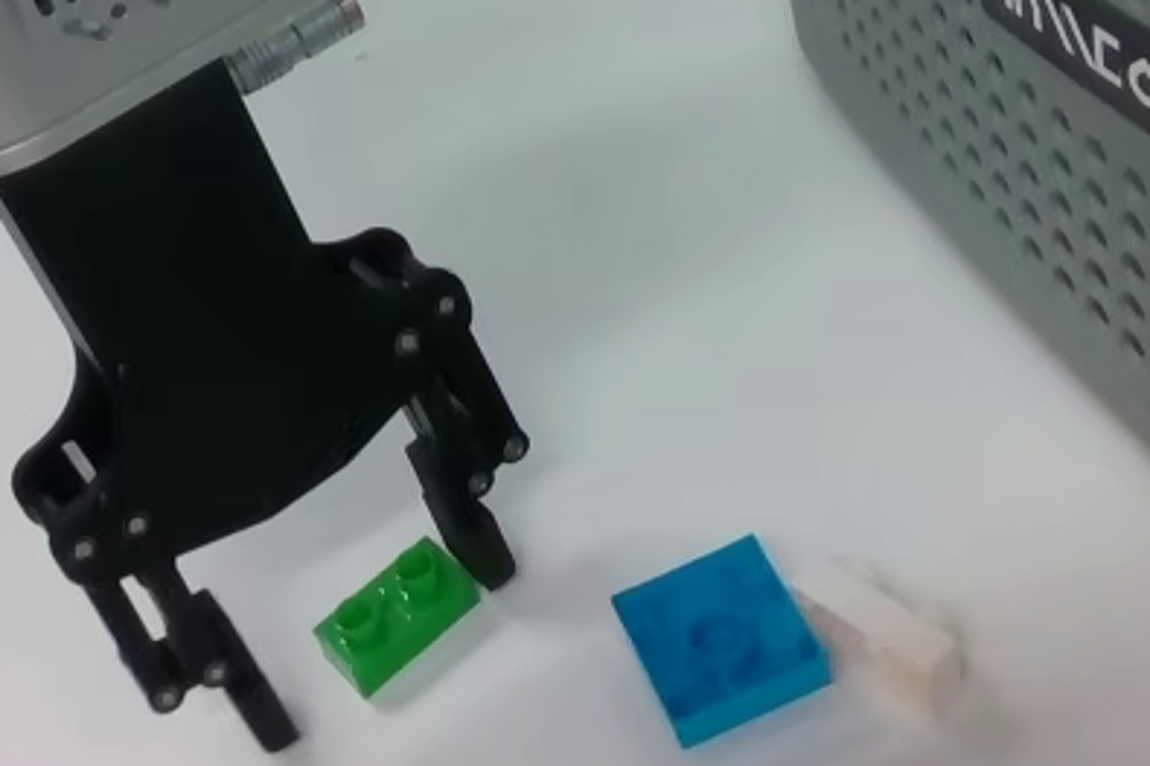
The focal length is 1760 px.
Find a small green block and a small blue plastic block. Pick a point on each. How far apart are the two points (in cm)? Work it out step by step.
Small green block: pixel (374, 636), depth ~ 35.3 cm
Small blue plastic block: pixel (723, 642), depth ~ 33.4 cm
Gap in the image plane ~ 6.7 cm
Depth gap = 35.3 - 33.4 = 1.9 cm
Total distance = sqrt(gap in the image plane**2 + depth gap**2) = sqrt(6.7**2 + 1.9**2) = 7.0 cm
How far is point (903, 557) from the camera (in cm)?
34.8
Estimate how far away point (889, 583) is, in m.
0.342
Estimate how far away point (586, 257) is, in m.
0.436
